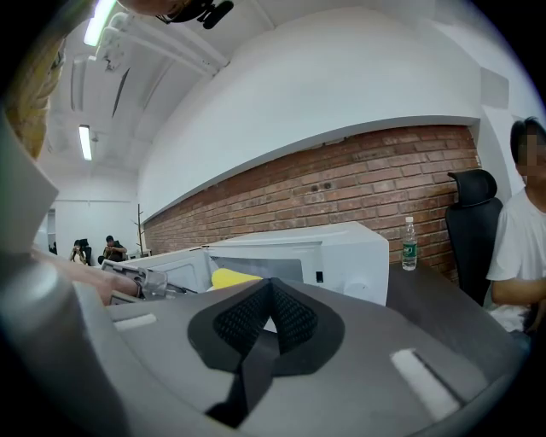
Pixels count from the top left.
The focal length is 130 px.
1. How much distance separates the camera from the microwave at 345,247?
approximately 16.4 centimeters
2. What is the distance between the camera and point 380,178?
approximately 50.4 centimeters
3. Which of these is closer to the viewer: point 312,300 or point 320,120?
point 312,300
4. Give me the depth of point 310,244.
approximately 21.7 centimeters
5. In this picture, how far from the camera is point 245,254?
approximately 28.0 centimeters
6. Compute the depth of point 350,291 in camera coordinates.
approximately 15.6 centimeters
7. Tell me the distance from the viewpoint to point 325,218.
approximately 64.4 centimeters
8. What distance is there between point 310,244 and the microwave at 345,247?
approximately 6.5 centimeters
